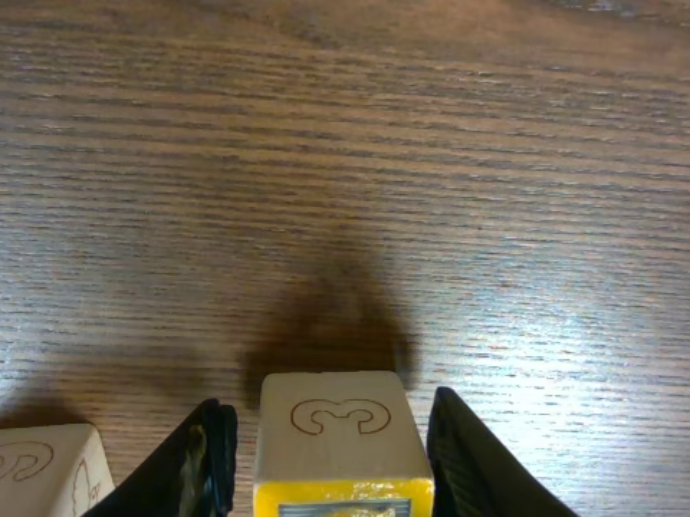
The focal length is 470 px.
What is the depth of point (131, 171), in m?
0.09
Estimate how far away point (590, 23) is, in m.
0.08
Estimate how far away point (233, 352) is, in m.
0.10
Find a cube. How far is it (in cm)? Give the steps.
Position in the image: (341, 457)
Edges: (258, 444), (421, 444)
Span in pixels = 421 - 258 = 163 px
Real span ≈ 2.8 cm
Distance from the camera = focal length * real span / span in pixels = 470 * 2.8 / 163 = 8.1 cm
